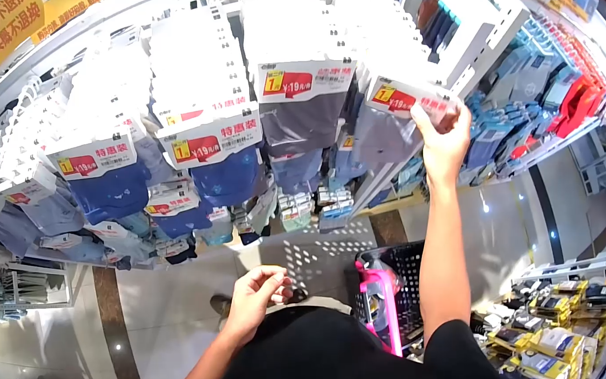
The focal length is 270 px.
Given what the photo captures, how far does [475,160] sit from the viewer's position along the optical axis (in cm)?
74.0

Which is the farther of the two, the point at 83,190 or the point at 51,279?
the point at 51,279

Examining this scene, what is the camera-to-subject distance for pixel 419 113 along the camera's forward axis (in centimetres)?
36.4

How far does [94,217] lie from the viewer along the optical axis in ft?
1.118

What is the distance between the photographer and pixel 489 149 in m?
0.708

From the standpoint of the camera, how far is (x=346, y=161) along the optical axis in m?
0.653

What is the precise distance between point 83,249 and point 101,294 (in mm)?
1342

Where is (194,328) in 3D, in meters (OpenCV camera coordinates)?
(-0.624, 0.788, 1.334)

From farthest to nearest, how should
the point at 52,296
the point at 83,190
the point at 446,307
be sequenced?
the point at 52,296
the point at 446,307
the point at 83,190

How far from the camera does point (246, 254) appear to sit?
1554 mm

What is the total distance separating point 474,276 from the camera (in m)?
1.709

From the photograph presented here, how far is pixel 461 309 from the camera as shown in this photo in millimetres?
357

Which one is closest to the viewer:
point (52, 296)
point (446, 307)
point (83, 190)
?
point (83, 190)

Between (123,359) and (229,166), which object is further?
(123,359)

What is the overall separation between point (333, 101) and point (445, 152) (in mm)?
175

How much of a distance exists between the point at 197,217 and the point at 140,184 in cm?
24.9

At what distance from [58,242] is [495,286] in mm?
2539

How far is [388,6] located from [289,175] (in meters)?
0.445

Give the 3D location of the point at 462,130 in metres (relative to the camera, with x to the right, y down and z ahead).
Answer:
(0.236, -0.094, 0.348)

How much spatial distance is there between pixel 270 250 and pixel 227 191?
1.237m

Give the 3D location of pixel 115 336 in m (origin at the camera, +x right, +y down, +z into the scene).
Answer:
(-1.324, 0.997, 1.378)

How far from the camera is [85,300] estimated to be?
4.709 feet

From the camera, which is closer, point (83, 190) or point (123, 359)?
point (83, 190)
